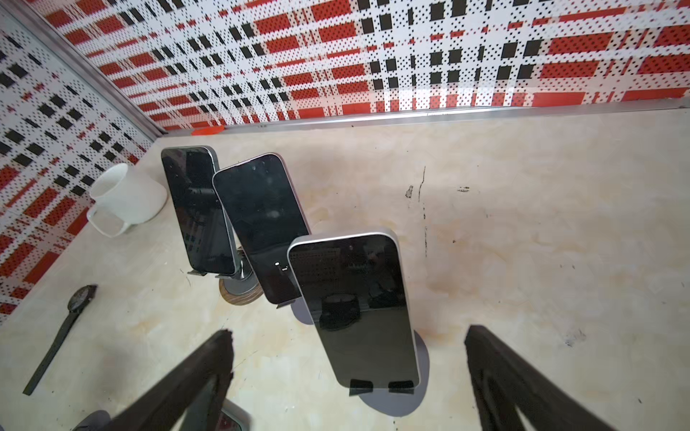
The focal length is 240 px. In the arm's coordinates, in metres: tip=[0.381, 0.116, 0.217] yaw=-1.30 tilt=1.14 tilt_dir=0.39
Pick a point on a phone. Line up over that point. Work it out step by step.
Phone: pixel (346, 267)
Where the gripper would land: (390, 384)
Error right in the image ≈ -0.010 m
Error up in the image ≈ 0.050 m
Image right, in the arm's axes = (cos(yaw), sin(yaw)) = (cos(-1.30), sin(-1.30)) = (0.267, -0.964)
Image up, in the arm's axes = (-sin(yaw), cos(yaw)) = (0.964, 0.267)
Move = error right · image right + error up · image up = -0.010 · (0.267, -0.964) + 0.050 · (0.964, 0.267) = (0.046, 0.023) m
Goal = tip + move = (0.381, 0.116) + (0.046, 0.023) = (0.427, 0.139) m
Length of the move = √(0.046² + 0.023²) = 0.051 m
Lined up before the move (within 0.02 m)? 0.051 ≥ 0.02, so no
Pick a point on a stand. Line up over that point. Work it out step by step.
Stand: pixel (399, 403)
Where the gripper would land: (390, 384)
Error right in the image ≈ 0.000 m
Error up in the image ≈ -0.009 m
Image right, in the arm's axes = (cos(yaw), sin(yaw)) = (cos(-1.30), sin(-1.30)) = (0.267, -0.964)
Image up, in the arm's axes = (-sin(yaw), cos(yaw)) = (0.964, 0.267)
Move = error right · image right + error up · image up = 0.000 · (0.267, -0.964) + (-0.009) · (0.964, 0.267) = (-0.009, -0.002) m
Goal = tip + move = (0.381, 0.116) + (-0.009, -0.002) = (0.372, 0.114) m
Length of the move = √((-0.009)² + (-0.002)²) = 0.009 m
Lined up before the move (within 0.02 m)? 0.009 < 0.02, so yes
